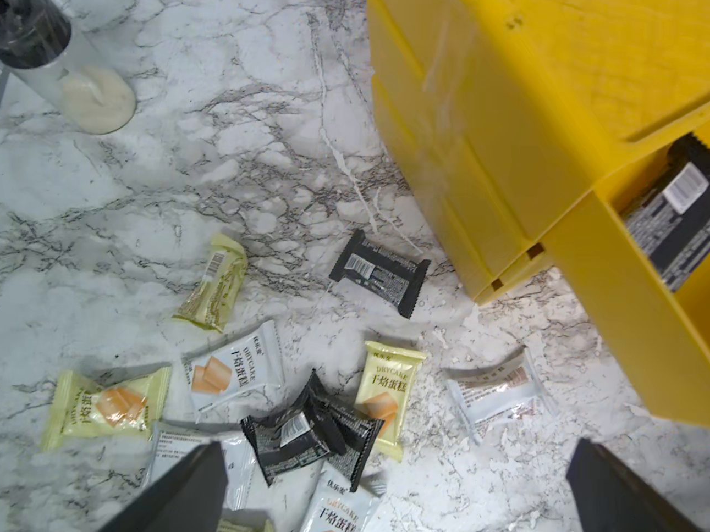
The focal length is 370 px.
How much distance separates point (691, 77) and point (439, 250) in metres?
0.231

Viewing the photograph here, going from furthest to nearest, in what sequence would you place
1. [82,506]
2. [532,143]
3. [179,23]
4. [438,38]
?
1. [179,23]
2. [82,506]
3. [438,38]
4. [532,143]

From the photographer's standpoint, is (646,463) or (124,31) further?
(124,31)

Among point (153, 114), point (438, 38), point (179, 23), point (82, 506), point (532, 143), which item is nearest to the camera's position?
point (532, 143)

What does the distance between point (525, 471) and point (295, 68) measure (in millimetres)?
437

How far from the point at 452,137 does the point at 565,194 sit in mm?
92

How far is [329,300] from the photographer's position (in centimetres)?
34.9

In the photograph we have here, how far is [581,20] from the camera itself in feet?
0.465

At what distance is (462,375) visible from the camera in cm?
32.1

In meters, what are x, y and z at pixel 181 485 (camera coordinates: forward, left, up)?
(0.084, 0.036, -0.043)

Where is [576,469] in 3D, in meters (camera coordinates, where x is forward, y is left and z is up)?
(0.087, -0.055, -0.047)

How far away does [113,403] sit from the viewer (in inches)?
12.39

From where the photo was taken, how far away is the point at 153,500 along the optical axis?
7.9 centimetres

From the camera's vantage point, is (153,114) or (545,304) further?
(153,114)

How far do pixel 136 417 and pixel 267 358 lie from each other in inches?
4.18

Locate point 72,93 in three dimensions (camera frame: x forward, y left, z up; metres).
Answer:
(0.361, 0.255, 0.148)

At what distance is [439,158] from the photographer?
0.254 meters

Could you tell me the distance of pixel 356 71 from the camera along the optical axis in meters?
0.409

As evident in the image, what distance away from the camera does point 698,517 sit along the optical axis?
0.904ft

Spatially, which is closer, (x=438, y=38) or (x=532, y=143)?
(x=532, y=143)

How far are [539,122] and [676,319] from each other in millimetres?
84

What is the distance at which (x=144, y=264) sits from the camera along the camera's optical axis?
1.216 feet

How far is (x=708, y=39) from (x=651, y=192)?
66mm
